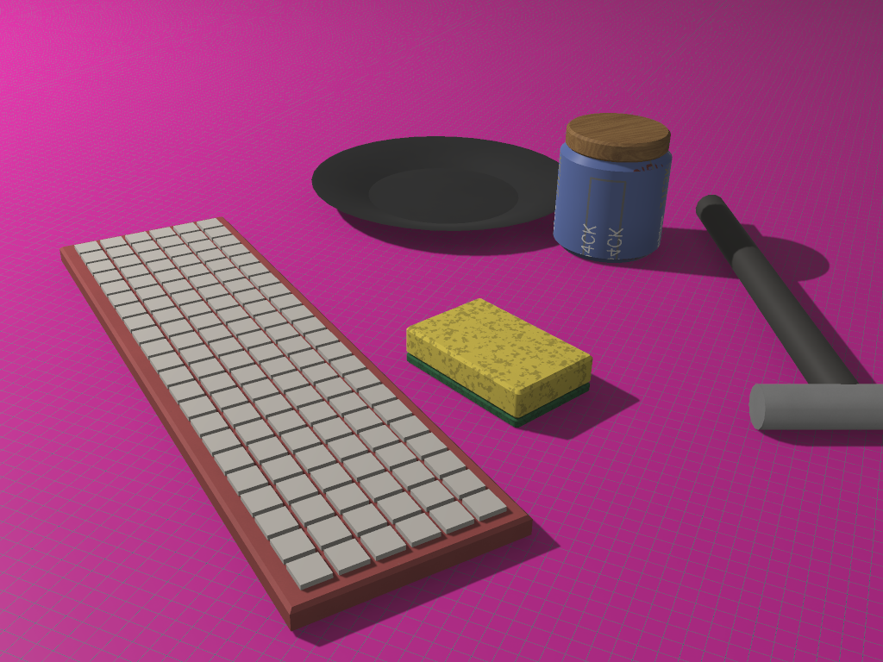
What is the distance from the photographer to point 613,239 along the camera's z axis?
0.769m

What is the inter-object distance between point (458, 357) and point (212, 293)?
0.192 metres

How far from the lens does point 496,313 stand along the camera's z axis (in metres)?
0.654

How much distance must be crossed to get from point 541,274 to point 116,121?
0.553 meters

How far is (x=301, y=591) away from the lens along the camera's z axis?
44.5cm

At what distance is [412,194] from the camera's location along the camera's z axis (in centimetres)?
89.2

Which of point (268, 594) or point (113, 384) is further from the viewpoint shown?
point (113, 384)

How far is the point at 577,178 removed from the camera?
760mm

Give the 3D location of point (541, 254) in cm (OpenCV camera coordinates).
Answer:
(7.9, -6.1, 79.6)

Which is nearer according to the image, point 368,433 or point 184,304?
point 368,433

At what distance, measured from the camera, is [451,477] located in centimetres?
51.5

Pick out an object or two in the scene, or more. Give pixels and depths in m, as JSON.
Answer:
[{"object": "keyboard", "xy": [288, 422], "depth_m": 0.554}, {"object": "sponge", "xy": [499, 361], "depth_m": 0.600}]

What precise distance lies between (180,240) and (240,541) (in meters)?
0.346

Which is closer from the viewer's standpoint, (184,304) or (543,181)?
(184,304)

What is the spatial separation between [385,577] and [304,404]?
0.145m

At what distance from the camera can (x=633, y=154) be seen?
0.740 meters

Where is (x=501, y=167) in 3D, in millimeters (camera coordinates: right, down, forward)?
(57, -154, 944)

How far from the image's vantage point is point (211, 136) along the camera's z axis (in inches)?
40.61
